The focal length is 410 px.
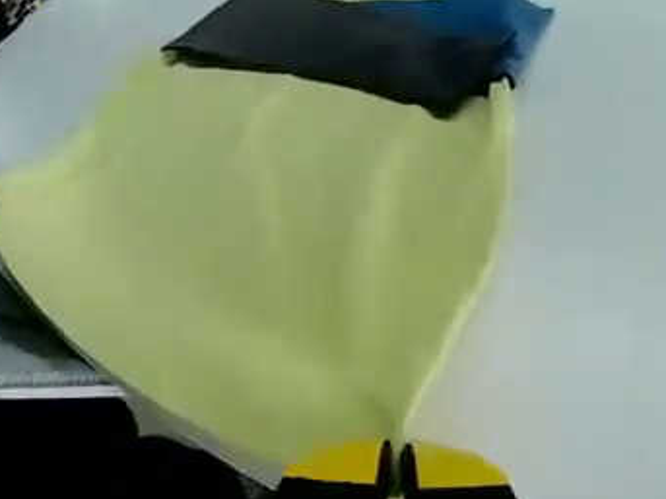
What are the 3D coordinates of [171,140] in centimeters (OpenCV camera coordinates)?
(-11.8, -7.7, 27.3)

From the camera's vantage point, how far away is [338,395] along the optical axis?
14.4 centimetres

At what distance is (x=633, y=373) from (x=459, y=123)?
0.543ft

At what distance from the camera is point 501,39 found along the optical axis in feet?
0.816

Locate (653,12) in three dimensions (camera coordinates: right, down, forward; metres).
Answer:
(0.319, -0.251, 0.271)

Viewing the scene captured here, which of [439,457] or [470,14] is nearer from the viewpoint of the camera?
[439,457]

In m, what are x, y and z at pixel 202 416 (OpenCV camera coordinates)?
(-0.055, 0.068, 0.153)

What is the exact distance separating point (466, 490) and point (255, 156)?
211 millimetres

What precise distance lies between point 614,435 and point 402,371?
0.092 meters

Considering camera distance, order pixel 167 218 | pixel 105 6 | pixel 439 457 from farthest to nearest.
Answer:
pixel 105 6
pixel 167 218
pixel 439 457

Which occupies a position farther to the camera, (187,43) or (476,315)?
(187,43)

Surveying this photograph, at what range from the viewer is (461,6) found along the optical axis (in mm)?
292

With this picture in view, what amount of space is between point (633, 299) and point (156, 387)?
219mm

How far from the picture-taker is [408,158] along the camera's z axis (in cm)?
21.5

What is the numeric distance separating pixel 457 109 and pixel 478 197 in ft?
0.228

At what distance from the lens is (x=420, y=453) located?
3.84 inches

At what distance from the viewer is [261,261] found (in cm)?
19.1

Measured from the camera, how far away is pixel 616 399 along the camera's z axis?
0.129 meters

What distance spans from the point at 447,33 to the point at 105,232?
277 mm

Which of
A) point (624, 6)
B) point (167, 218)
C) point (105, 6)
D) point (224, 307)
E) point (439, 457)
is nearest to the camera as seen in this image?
point (439, 457)

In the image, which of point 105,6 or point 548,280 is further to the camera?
point 105,6

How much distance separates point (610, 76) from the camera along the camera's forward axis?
22.6 cm

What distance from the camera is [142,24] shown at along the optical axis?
1.478 ft
